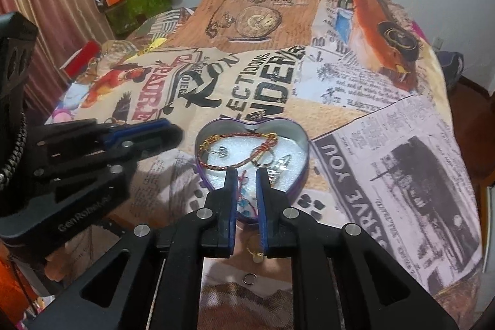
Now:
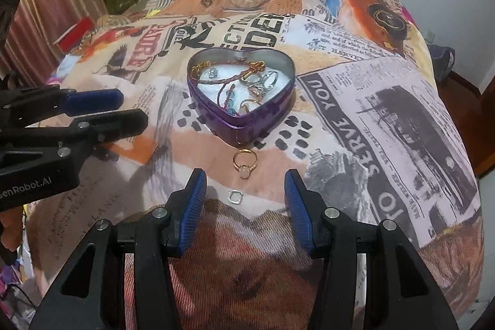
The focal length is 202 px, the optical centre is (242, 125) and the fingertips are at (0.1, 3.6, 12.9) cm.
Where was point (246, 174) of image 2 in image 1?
[260, 259]
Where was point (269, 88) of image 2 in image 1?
[282, 173]
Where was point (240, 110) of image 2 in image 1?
[253, 201]
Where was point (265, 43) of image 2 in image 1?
[276, 98]
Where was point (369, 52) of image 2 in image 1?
[385, 97]
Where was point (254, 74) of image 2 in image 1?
[266, 152]
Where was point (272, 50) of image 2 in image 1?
[284, 117]
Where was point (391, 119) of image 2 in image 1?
[405, 183]
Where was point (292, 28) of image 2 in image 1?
[304, 76]
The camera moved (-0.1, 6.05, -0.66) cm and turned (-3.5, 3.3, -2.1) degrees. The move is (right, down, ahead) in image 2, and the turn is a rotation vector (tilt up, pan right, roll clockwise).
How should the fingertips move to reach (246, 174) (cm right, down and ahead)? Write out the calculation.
Match in image 1: (260, 259)
Lens distortion: too large to triangulate
Depth by eye ≈ 14.5 cm
Right of the camera = (x - centre x) * depth / focal length = (246 - 242) * 14.5 / 202 = 0.3 cm
Down from the camera = (y - centre y) * depth / focal length = (174 - 125) * 14.5 / 202 = 3.5 cm
Offset = (right, down, depth) - fingertips = (0.3, 3.5, 14.5) - (0.1, 3.6, 12.9) = (0.2, -0.1, 1.6) cm
Between the fingers? no
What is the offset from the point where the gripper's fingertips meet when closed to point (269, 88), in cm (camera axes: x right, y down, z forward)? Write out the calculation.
Match in image 1: (282, 173)
Lens distortion: small
Corrected for the turn = (282, 173) rotated by (3.5, -3.3, 2.1) degrees = (268, 161)
Shift in y = 161 - 88 = 73 px
Pixels from centre = 161 - 125 = 36 px
Depth = (focal length * move down - pixels from centre * move ahead) / shift = (202 * 6.05 - 36 * (-0.66)) / 73 = (1222.1 - (-23.76)) / 73 = 1245.86 / 73 = 17.1 cm
Right of the camera = (x - centre x) * depth / focal length = (269 - 242) * 17.1 / 202 = 2.3 cm
Down from the camera = (y - centre y) * depth / focal length = (88 - 125) * 17.1 / 202 = -3.1 cm
Offset = (right, down, depth) - fingertips = (2.3, -3.1, 17.1) - (0.1, 3.6, 12.9) = (2.2, -6.7, 4.2) cm
Between the fingers? no
